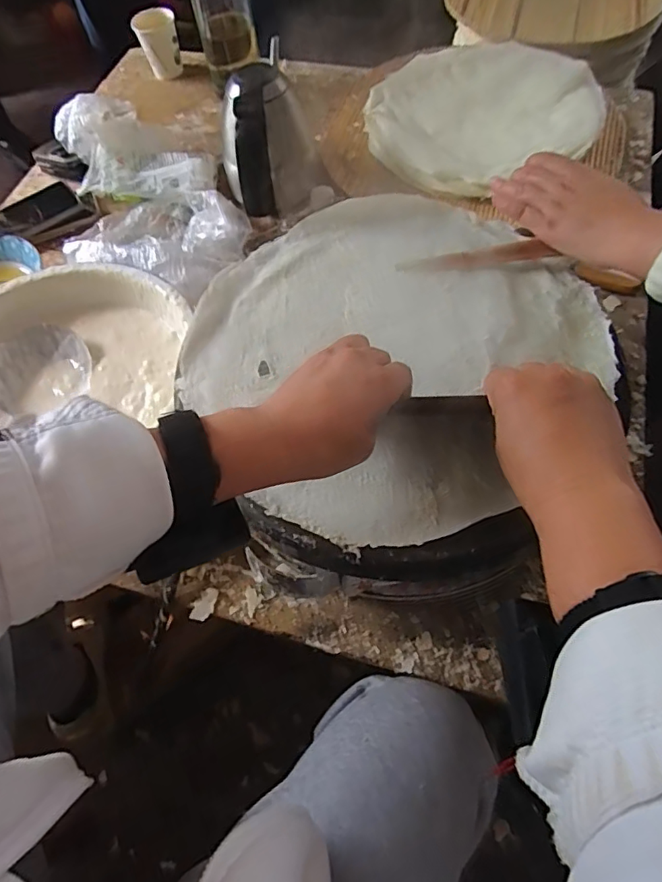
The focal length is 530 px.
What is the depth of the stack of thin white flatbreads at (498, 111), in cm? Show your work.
Endpoints: (368, 146), (603, 91)
Actual size ≈ 36.6 cm
Size in pixels = sqrt((603 - 368)^2 + (146 - 91)^2) = 241 px
Depth = focal length * actual size / size in pixels = 530 * 36.6 / 241 = 80.5 cm
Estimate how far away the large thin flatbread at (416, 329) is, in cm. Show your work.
Endpoints: (175, 371), (618, 371)
Actual size ≈ 38.2 cm
Size in pixels = 618 - 175 = 443 px
Depth = focal length * actual size / size in pixels = 530 * 38.2 / 443 = 45.7 cm
